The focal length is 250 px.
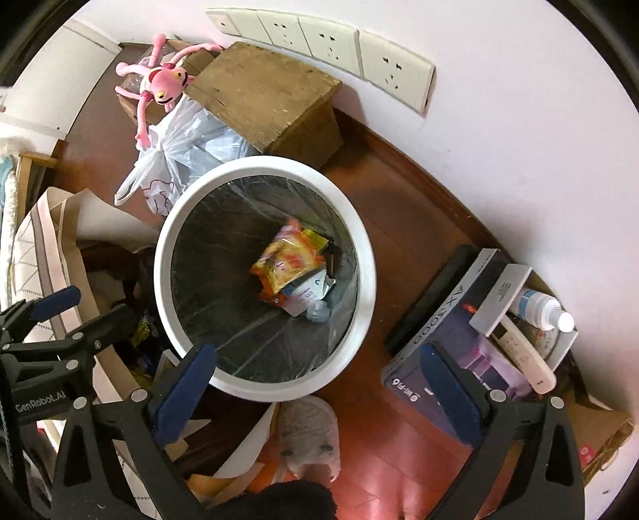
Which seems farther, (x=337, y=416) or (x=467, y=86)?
(x=337, y=416)

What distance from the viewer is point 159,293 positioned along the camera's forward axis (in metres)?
0.248

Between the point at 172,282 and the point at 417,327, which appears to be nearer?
the point at 172,282

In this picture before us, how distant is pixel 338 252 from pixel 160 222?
51.7 cm

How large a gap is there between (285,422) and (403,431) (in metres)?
0.263

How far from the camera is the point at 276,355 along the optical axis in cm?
30.2

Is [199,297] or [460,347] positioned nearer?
[199,297]

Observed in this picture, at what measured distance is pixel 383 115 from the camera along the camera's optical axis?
305 millimetres

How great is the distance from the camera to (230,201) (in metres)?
0.278

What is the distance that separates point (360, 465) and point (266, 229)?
58.0 cm

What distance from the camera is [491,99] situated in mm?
132

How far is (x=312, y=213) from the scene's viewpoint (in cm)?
32.4

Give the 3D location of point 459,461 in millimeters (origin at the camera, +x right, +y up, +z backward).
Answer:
(358, -478, -407)

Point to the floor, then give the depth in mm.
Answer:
(403, 216), 445 mm

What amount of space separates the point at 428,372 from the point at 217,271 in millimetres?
319

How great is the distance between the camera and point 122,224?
441mm

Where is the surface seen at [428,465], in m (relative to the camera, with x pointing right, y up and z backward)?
(0.276, -0.479, -0.426)

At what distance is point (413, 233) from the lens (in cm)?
44.1
